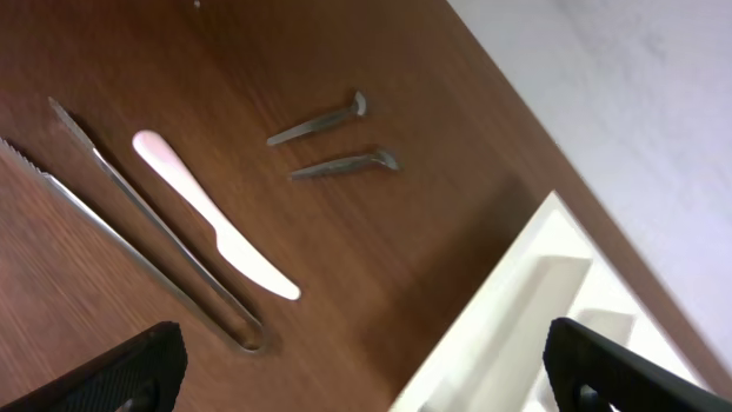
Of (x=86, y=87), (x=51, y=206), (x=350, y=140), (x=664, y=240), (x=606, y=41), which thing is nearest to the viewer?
(x=51, y=206)

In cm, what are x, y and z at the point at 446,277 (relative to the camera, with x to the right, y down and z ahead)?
(8.2, 7.2, 38.9)

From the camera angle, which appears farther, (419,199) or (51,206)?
(419,199)

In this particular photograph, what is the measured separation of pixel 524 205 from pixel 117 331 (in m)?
0.45

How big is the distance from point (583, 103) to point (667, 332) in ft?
1.17

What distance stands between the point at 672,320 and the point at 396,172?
50.0 centimetres

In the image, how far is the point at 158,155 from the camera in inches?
11.50

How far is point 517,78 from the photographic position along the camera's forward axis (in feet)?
1.95

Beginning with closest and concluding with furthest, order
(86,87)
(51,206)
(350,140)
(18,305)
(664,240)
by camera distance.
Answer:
(18,305) < (51,206) < (86,87) < (350,140) < (664,240)

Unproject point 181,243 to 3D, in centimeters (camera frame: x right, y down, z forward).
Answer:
(-13.4, 2.7, 27.8)

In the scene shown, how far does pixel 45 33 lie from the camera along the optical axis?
29.0 cm

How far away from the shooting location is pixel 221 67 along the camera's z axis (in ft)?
1.17

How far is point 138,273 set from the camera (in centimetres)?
26.0

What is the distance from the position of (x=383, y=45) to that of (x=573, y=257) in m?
0.35

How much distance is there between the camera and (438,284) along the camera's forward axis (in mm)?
380

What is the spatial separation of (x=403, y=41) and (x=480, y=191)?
22.3 cm

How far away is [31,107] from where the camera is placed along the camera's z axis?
0.876 feet

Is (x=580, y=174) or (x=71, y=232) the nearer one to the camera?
(x=71, y=232)

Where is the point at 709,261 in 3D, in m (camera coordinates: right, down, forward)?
(0.494, 0.080, 0.541)

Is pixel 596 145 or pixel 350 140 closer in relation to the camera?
pixel 350 140

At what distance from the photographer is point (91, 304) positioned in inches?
9.52

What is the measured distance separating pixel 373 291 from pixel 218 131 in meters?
0.19

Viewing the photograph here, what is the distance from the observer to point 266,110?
36.1cm
